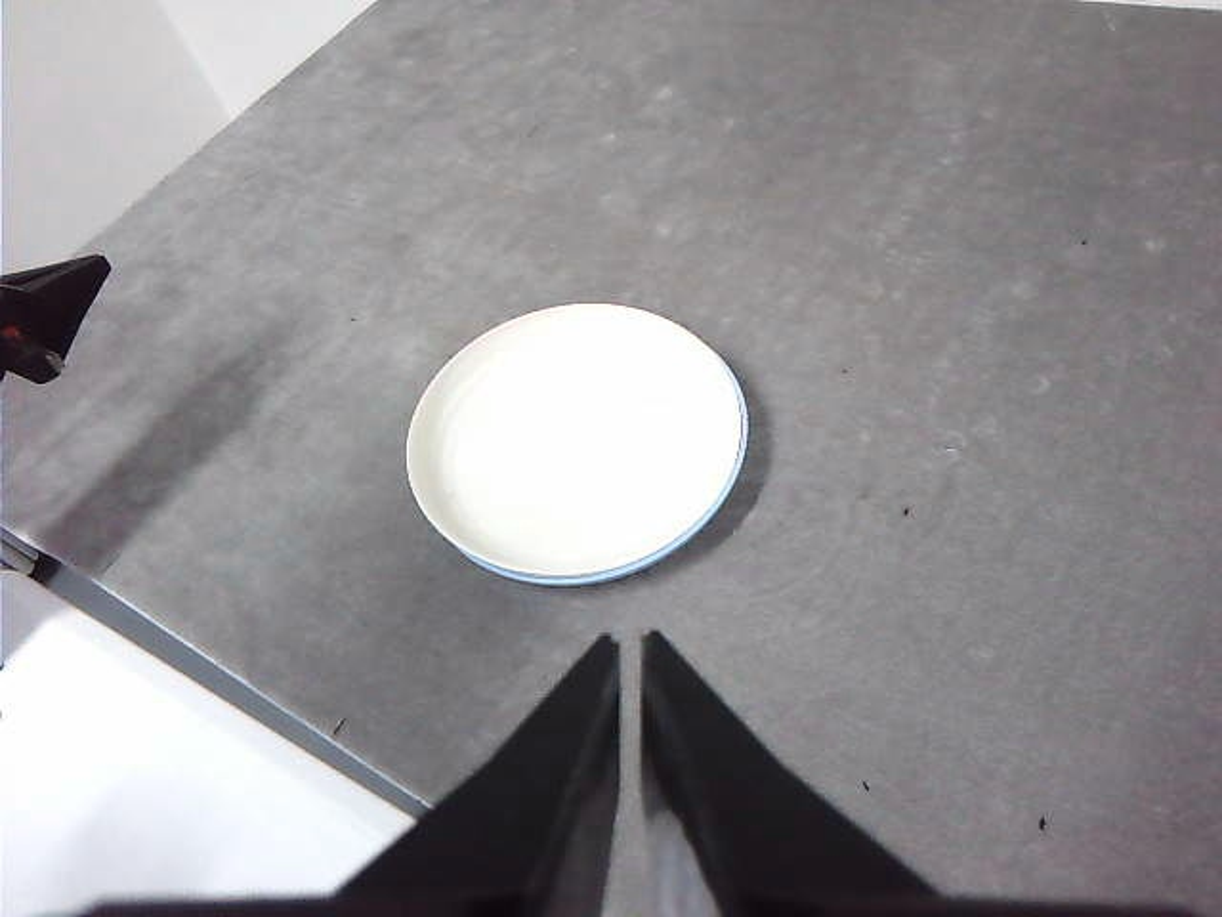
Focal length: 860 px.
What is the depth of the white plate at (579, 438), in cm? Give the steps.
Real span: about 21.2 cm
Edge pixels: (407, 444), (745, 444)
Span in pixels = 745 - 407 = 338 px
Distance from the camera = focal length * real span / span in pixels = 860 * 21.2 / 338 = 53.9 cm
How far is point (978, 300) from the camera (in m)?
0.55
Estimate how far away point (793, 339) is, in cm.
56.3
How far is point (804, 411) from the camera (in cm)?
52.6
